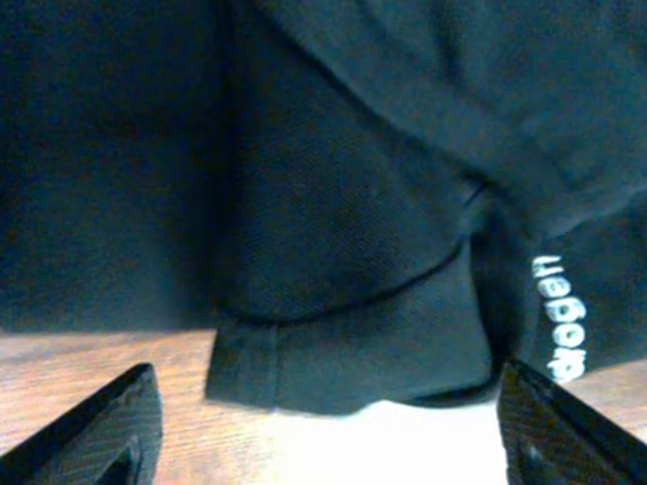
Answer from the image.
Operator question: is the black cloth at (189, 201) to the gripper's left in this view? yes
In this picture, how far from the camera is the black cloth at (189, 201) (centimetres)? Round it. Just the number. 13
